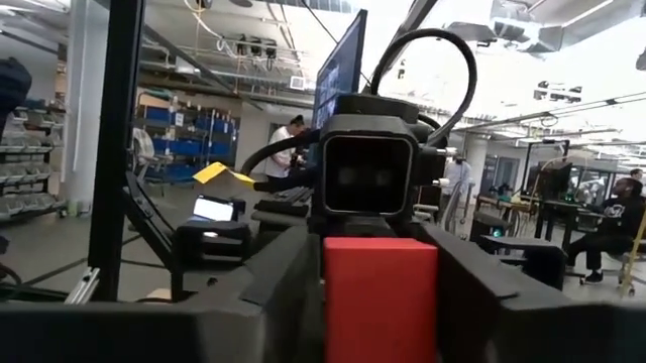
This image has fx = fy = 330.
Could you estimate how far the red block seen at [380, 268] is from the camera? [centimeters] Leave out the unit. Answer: 8.3
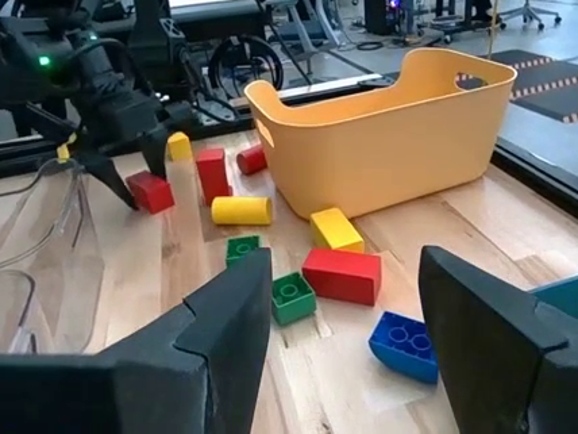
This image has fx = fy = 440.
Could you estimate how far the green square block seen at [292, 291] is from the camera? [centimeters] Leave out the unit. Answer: 35.2
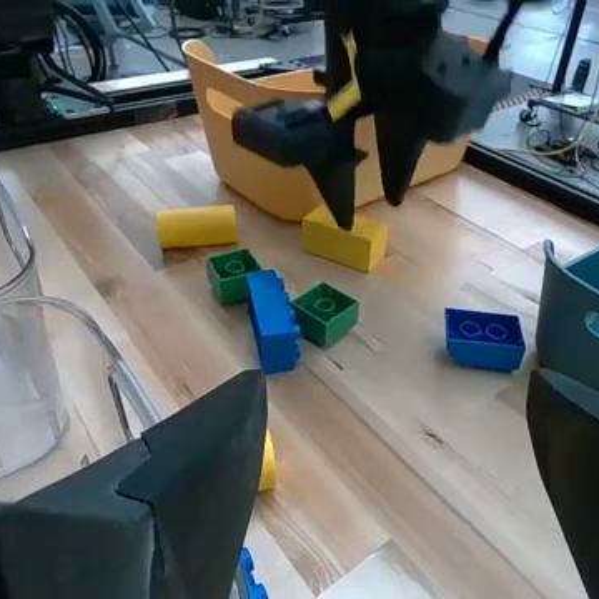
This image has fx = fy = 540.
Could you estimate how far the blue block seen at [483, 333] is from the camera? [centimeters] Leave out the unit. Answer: 33.6
